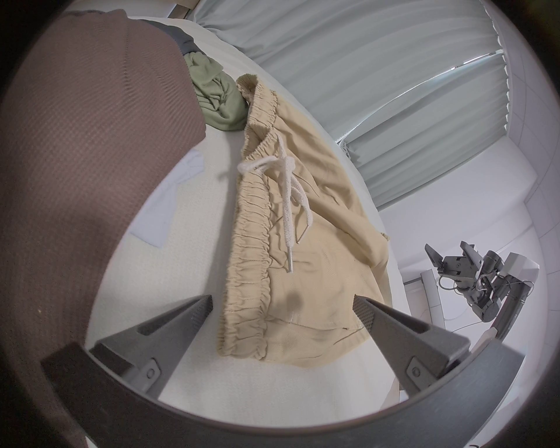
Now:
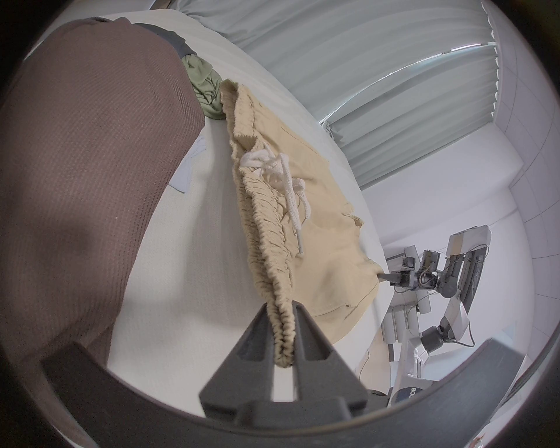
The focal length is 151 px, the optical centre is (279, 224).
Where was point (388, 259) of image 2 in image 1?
[405, 283]
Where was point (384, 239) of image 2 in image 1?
[401, 263]
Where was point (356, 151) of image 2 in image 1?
[373, 172]
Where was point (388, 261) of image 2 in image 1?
[406, 285]
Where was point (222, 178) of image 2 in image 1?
[225, 215]
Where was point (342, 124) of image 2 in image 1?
[359, 143]
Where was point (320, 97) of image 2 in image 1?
[337, 115]
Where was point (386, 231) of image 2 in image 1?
[402, 254]
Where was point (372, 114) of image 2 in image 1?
[389, 133]
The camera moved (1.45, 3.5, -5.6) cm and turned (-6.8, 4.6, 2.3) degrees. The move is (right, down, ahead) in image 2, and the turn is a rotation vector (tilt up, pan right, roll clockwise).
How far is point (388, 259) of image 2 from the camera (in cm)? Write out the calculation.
In image 1: (405, 283)
Lens distortion: too large to triangulate
Depth by eye ≈ 204.6 cm
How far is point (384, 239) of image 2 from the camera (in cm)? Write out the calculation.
In image 1: (401, 263)
Lens distortion: too large to triangulate
Depth by eye ≈ 194.7 cm
